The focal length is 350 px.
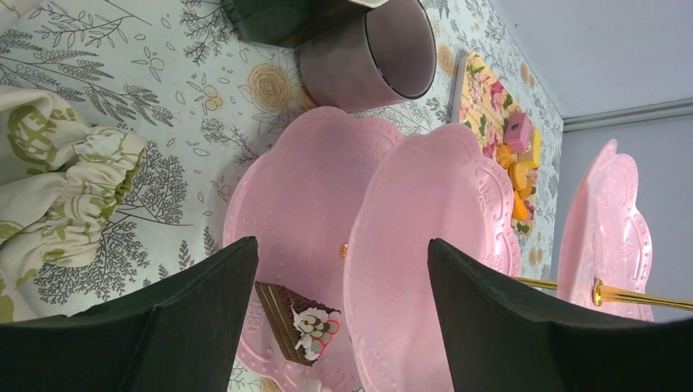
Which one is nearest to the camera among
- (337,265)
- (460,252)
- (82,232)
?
(460,252)

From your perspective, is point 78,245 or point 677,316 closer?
point 78,245

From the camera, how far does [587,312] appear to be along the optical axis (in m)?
0.07

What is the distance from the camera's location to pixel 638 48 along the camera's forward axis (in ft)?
2.06

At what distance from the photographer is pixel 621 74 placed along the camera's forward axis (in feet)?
2.29

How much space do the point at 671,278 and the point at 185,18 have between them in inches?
34.42

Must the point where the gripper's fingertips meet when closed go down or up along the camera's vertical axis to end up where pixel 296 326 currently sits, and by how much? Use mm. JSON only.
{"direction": "down", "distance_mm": 73}

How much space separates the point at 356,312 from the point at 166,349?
0.422 ft

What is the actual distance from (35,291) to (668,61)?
935mm

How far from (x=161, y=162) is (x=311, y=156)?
0.11m

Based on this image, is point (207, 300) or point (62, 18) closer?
point (207, 300)

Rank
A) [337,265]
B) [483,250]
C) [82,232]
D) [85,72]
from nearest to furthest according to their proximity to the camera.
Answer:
1. [82,232]
2. [85,72]
3. [483,250]
4. [337,265]

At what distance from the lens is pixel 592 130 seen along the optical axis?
2.754 ft

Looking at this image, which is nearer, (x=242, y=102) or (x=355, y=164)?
(x=242, y=102)

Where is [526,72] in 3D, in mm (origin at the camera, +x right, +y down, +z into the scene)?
(348, -249, 678)

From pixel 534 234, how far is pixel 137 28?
2.292 ft

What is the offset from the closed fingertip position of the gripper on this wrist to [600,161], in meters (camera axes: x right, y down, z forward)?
(0.119, -0.036, 0.011)

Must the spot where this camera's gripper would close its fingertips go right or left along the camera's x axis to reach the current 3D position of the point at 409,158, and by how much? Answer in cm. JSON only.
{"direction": "right", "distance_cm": 4.0}

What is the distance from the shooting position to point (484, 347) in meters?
0.09

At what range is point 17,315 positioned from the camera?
0.532ft

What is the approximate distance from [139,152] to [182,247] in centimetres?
7.4

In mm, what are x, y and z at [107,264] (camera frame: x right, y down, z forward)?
(-143, 38, 206)

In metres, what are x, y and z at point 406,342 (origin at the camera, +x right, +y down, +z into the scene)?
(0.039, 0.096, 0.234)

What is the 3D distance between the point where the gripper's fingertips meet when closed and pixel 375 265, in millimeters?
64

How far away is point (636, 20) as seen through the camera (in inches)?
22.68

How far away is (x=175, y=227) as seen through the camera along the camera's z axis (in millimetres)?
233

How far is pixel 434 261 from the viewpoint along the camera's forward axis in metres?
0.14
